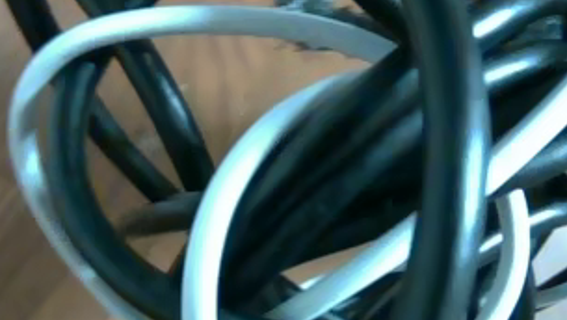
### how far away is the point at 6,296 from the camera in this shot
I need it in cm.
22.4 centimeters

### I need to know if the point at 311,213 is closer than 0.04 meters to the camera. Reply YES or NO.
NO

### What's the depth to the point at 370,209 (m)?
0.082 meters

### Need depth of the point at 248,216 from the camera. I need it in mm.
79 millimeters

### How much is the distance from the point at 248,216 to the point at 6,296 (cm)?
18.2 centimeters

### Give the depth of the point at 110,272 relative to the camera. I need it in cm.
7.9 centimeters

